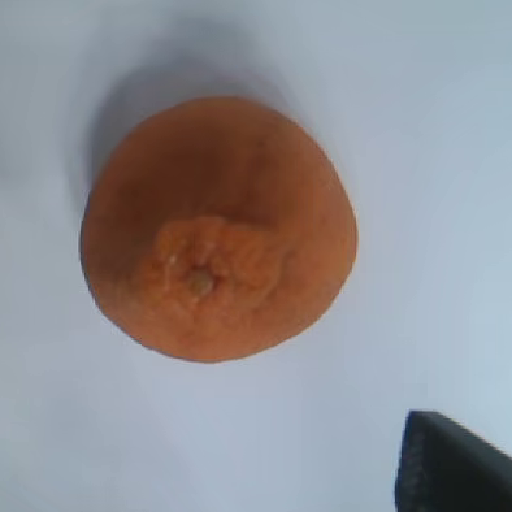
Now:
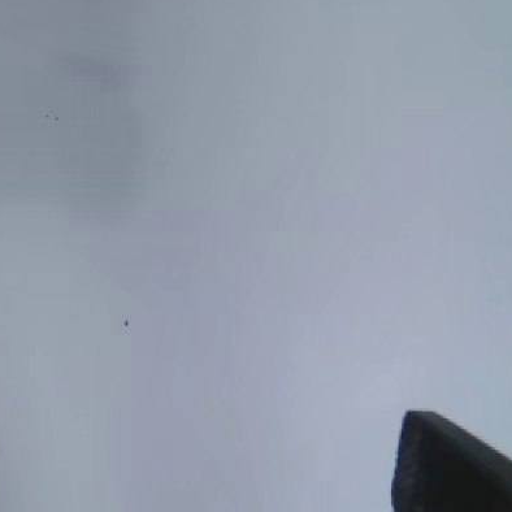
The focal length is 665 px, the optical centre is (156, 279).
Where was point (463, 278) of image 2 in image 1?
out of view
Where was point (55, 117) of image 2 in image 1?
out of view
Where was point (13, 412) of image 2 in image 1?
[79, 3]
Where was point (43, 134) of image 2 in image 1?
out of view
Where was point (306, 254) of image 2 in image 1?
out of view
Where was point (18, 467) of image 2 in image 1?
[87, 81]
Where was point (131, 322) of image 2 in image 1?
out of view
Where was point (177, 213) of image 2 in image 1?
out of view
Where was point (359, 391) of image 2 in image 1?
out of view
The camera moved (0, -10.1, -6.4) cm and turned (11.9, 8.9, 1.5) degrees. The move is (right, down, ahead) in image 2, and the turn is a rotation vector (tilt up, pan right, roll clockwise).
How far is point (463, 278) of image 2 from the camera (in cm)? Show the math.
Match in image 1: out of view, so can't triangulate
Estimated depth ≈ 28.5 cm
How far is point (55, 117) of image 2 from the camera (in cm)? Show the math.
Match in image 1: out of view, so can't triangulate
Estimated depth ≈ 28.4 cm
